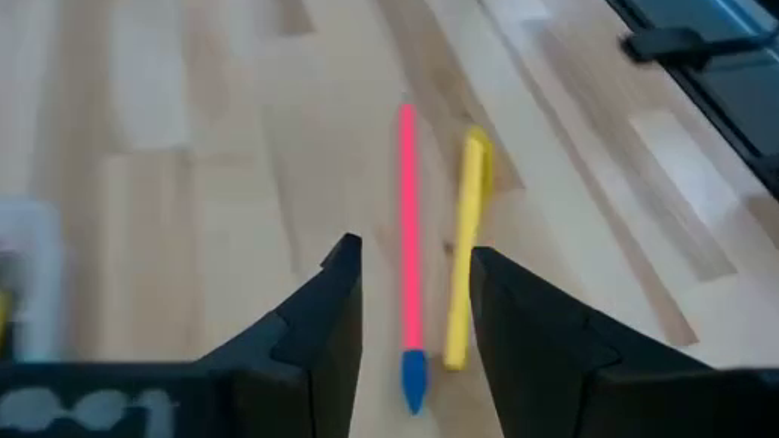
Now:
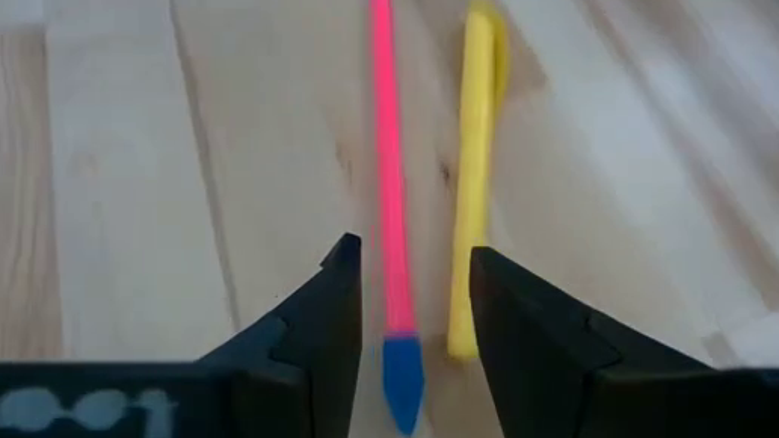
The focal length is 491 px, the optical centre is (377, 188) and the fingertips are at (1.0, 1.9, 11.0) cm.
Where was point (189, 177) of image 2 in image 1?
[278, 254]
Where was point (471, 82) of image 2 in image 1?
[467, 180]
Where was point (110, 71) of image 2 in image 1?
[230, 178]
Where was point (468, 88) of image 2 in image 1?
[465, 184]
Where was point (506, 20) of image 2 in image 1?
[494, 142]
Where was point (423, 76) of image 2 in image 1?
[434, 182]
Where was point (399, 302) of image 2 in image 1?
[412, 330]
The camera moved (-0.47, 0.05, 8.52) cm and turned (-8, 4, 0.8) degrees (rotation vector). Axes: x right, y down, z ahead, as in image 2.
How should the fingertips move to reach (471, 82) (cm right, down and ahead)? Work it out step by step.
Same point in image 1: (467, 180)
Lens distortion: small
Corrected for the turn = (467, 180) rotated by (8, -4, -0.8) degrees = (432, 110)
Parallax in x = 432 - 471 = -39 px
Pixels from centre = 432 - 377 = 55 px
Depth = (focal length * move right - pixels from centre * move ahead) / parallax = (491 * (-0.47) - 55 * 8.52) / (-39) = (-230.77 - 468.6) / (-39) = -699.37 / (-39) = 17.9 cm
Right of the camera = (x - centre x) * depth / focal length = (471 - 377) * 17.9 / 491 = 3.4 cm
Down from the camera = (y - centre y) * depth / focal length = (82 - 188) * 17.9 / 491 = -3.9 cm
From the fingertips = (right, down, depth) - fingertips = (3.4, -3.9, 17.9) - (1.0, 1.9, 11.0) = (2.4, -5.8, 6.9) cm
Between the fingers? no
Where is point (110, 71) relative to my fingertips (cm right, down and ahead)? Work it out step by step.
Same point in image 1: (230, 178)
Lens distortion: small
Corrected for the turn = (230, 178) rotated by (8, -4, -0.8) degrees = (189, 110)
Parallax in x = 189 - 110 = 79 px
Pixels from centre = 189 - 377 = -188 px
Depth = (focal length * move right - pixels from centre * move ahead) / parallax = (491 * (-0.47) - (-188) * 8.52) / 79 = (-230.77 - (-1601.76)) / 79 = 1370.99 / 79 = 17.4 cm
Right of the camera = (x - centre x) * depth / focal length = (110 - 377) * 17.4 / 491 = -9.5 cm
Down from the camera = (y - centre y) * depth / focal length = (71 - 188) * 17.4 / 491 = -4.1 cm
From the fingertips = (right, down, depth) - fingertips = (-9.5, -4.1, 17.4) - (1.0, 1.9, 11.0) = (-10.5, -6.0, 6.4) cm
Between the fingers? no
